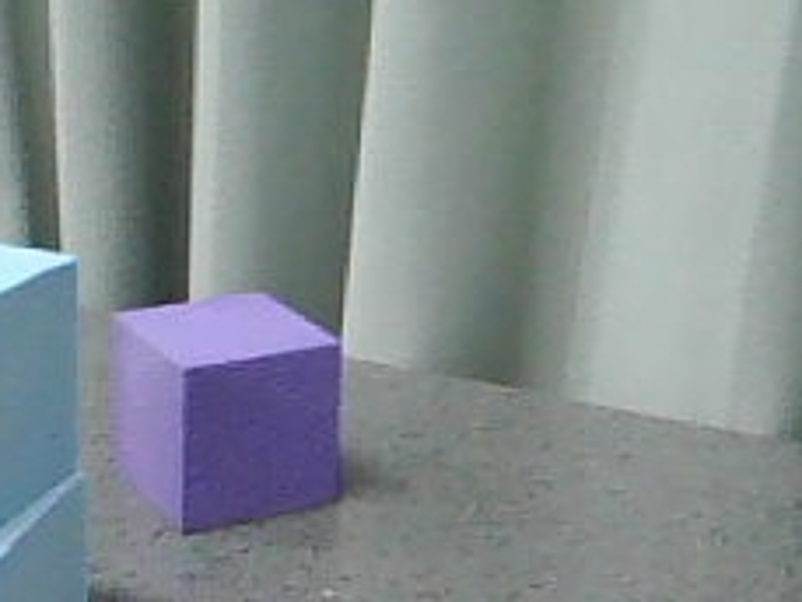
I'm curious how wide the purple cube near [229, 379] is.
7.9 cm
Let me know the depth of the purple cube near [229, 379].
56.4 cm
